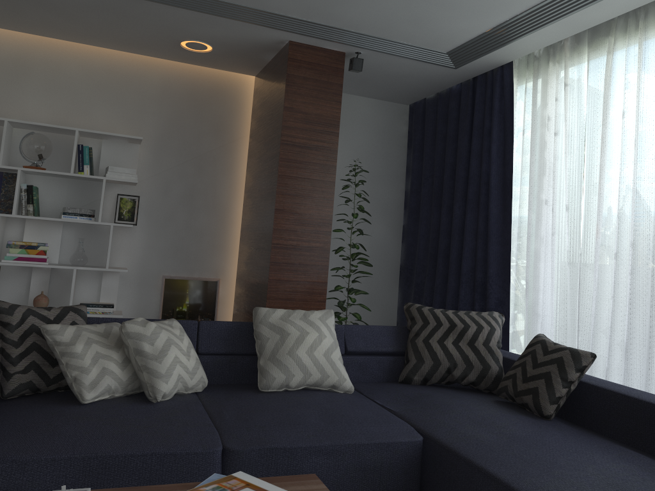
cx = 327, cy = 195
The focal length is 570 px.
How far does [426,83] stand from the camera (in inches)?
196

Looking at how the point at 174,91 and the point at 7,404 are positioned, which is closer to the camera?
the point at 7,404

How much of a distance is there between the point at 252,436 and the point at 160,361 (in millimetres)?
584

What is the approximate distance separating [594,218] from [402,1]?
71.0 inches

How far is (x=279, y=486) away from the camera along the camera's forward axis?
5.28ft

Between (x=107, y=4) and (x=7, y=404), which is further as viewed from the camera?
(x=107, y=4)

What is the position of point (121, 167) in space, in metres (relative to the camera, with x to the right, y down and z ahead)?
(-1.66, -0.22, 4.56)

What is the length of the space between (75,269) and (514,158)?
3.46 metres

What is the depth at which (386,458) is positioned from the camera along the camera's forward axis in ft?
7.28

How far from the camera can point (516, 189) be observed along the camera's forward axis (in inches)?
167

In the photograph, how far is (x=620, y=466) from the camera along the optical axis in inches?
81.2

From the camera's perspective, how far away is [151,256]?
191 inches

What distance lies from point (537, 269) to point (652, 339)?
38.4 inches

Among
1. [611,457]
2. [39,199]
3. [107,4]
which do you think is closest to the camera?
[611,457]

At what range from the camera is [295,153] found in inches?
164

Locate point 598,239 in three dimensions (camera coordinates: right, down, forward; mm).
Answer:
(1635, 268, 3410)

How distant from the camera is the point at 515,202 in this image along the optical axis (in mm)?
4232

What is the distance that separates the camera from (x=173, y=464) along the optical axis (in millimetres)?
1932

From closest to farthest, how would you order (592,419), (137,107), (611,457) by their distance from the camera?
(611,457)
(592,419)
(137,107)

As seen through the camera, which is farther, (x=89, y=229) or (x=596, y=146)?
(x=89, y=229)

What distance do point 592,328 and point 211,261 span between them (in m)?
3.11

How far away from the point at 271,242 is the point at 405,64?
179cm

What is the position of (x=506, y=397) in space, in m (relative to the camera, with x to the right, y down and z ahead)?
(0.91, 1.02, 2.86)
